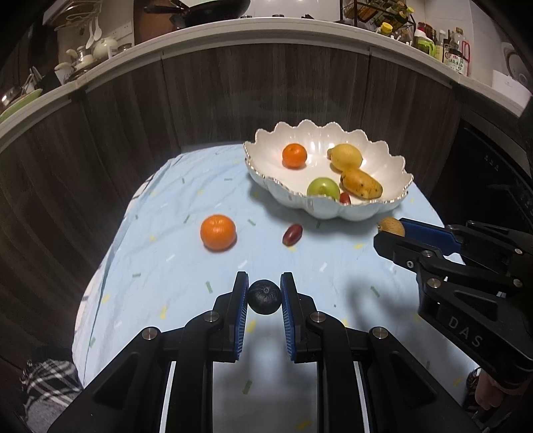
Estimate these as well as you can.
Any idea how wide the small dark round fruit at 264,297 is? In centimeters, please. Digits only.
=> 2.0
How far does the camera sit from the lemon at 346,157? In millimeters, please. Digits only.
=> 331
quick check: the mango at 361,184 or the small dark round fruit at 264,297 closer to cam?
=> small dark round fruit
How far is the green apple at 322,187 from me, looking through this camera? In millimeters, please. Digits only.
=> 265
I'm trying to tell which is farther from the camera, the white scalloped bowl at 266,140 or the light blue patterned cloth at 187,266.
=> white scalloped bowl
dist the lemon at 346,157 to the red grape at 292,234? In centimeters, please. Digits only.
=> 19.1
